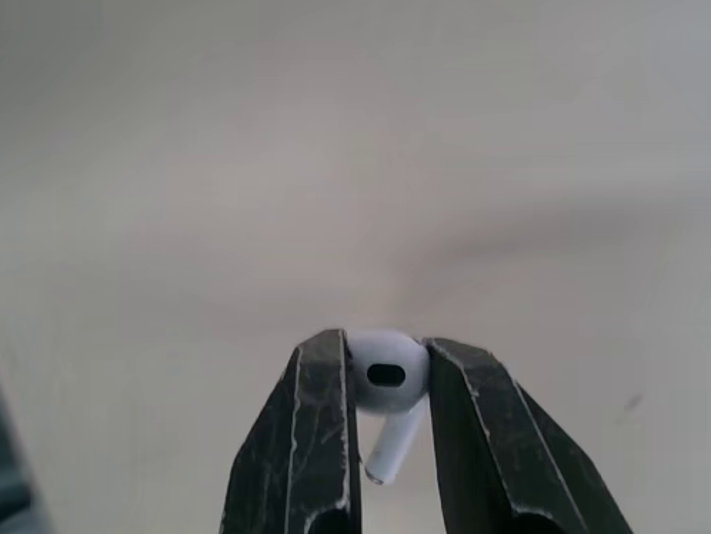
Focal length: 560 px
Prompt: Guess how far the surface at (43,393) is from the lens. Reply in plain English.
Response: Seen from the camera, the surface at (43,393) lies at a depth of 11.0cm.

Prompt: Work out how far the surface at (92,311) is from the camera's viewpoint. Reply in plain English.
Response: The range from the camera to the surface at (92,311) is 10.9cm.

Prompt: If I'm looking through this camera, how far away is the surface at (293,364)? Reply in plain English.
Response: Looking through the camera, the surface at (293,364) is about 8.3cm away.

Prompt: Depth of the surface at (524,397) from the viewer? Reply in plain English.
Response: The range from the camera to the surface at (524,397) is 7.4cm.

